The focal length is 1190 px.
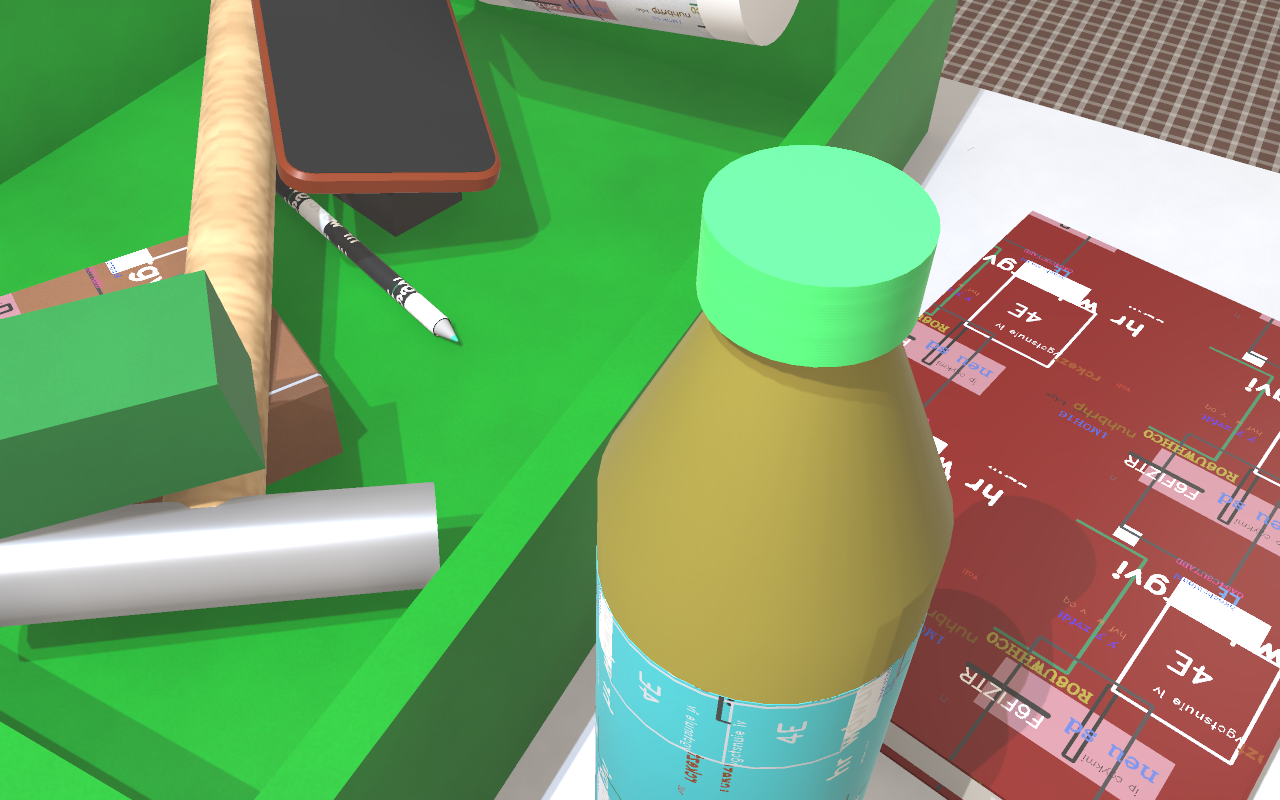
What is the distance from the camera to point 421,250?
0.42 metres

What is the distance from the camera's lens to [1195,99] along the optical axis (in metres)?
1.90

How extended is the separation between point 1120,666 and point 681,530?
6.88 inches

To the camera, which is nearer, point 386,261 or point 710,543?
point 710,543

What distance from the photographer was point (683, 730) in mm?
194

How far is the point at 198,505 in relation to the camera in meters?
0.29

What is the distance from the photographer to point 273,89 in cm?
38.5

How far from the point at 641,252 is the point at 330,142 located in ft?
0.37

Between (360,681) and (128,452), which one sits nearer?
(360,681)

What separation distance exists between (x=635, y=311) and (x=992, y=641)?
164mm

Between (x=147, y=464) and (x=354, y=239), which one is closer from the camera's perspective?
(x=147, y=464)

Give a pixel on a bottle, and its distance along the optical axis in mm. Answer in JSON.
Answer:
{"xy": [774, 497], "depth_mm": 161}

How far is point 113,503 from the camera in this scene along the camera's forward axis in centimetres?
27.5

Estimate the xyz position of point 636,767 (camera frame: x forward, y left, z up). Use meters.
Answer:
(0.214, 0.001, -0.066)

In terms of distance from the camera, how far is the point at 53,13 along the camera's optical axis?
0.44 m

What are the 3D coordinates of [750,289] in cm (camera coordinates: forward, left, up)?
(14.5, -1.3, 1.3)

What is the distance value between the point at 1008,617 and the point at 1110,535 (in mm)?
43

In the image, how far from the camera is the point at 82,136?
46.5 centimetres
